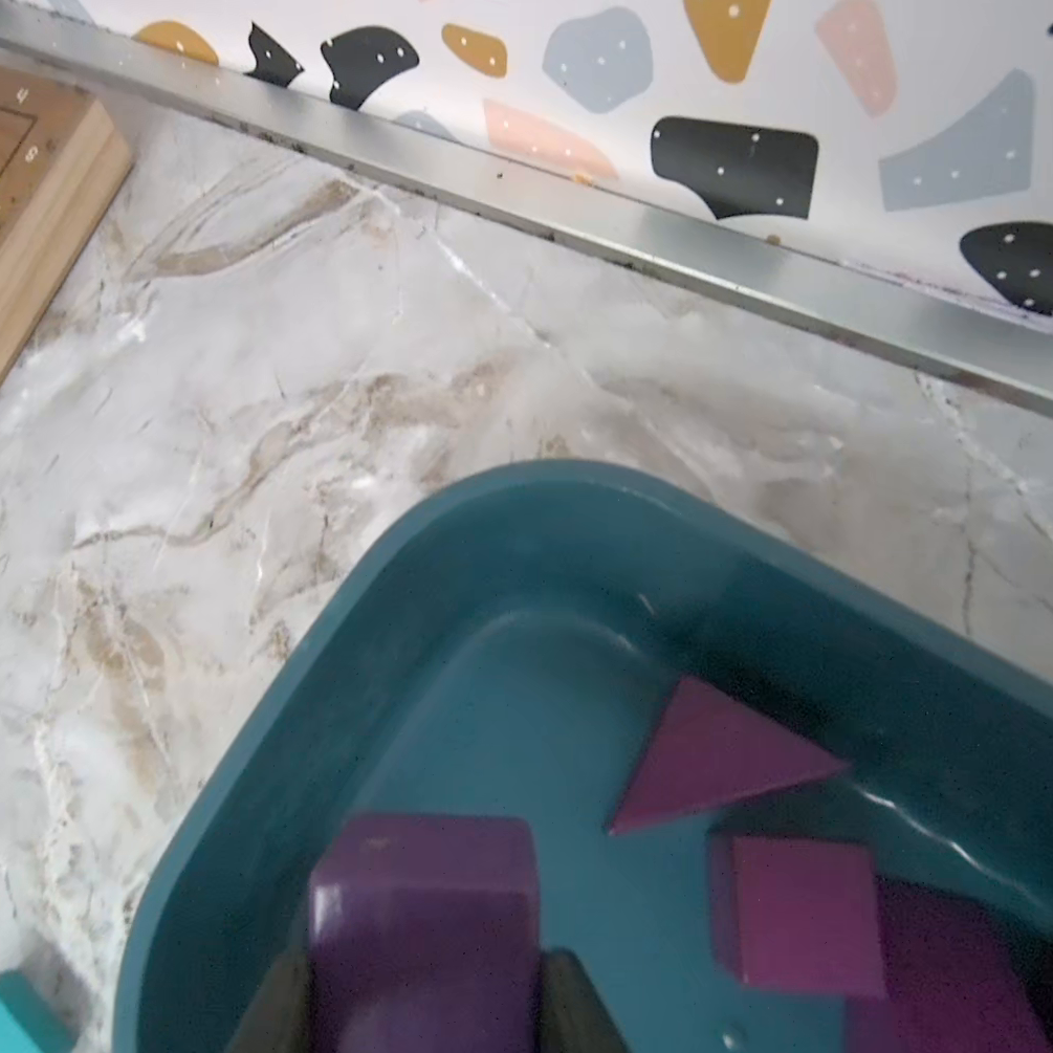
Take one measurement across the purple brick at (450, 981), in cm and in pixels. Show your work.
True size ≈ 2.9 cm
Opposite edges: (307, 978), (539, 983)
Size in pixels = √((539 − 307)² + (983 − 978)²) = 232 px
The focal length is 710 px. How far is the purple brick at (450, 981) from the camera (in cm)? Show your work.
Depth = focal length × true size ÷ size in pixels = 710 × 2.9 ÷ 232 = 8.9 cm
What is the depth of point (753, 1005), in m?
0.173
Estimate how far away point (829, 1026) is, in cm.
17.0
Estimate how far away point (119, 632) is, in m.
0.234
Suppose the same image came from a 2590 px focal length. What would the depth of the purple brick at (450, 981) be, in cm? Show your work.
Depth = focal length × true size ÷ size in pixels = 2590 × 2.9 ÷ 232 = 32.4 cm
